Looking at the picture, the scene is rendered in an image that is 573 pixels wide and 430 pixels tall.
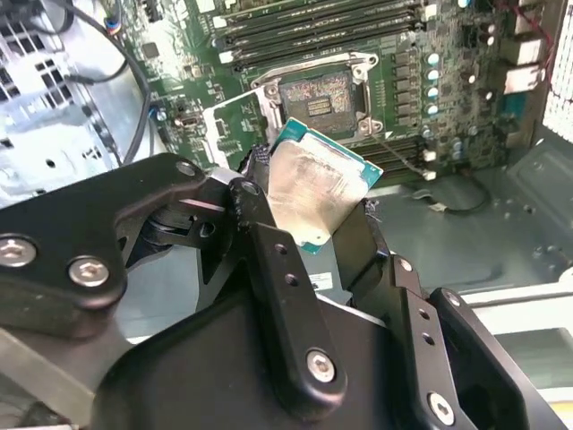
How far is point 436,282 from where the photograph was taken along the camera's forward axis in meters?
0.245

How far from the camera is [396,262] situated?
0.391ft

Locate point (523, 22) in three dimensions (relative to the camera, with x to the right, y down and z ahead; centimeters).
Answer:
(16.8, -13.4, 24.7)

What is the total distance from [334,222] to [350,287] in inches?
1.36

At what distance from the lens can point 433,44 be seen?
0.885ft

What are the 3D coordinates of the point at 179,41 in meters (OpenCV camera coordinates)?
(-0.081, -0.133, 0.272)

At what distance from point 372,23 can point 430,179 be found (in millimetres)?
152

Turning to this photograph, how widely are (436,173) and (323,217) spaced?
225 mm

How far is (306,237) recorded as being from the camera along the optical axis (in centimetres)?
16.0

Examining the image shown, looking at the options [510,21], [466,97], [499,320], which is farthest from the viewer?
[466,97]

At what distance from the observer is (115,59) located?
0.293 meters

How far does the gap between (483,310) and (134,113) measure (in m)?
0.318

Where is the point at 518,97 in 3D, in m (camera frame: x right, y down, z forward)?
(0.188, -0.093, 0.282)

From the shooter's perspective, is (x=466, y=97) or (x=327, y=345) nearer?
(x=327, y=345)

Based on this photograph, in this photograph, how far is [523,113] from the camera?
0.935 ft

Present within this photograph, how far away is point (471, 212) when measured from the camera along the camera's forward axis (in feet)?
0.953

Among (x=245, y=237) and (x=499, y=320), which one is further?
(x=499, y=320)

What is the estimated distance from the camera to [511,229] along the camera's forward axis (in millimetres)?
263

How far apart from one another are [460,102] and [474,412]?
270mm

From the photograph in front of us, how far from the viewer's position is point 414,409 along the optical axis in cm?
6.4

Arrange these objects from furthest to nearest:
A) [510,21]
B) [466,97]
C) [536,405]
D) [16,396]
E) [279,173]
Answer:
[466,97] → [510,21] → [279,173] → [536,405] → [16,396]

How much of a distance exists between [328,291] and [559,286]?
0.464 ft
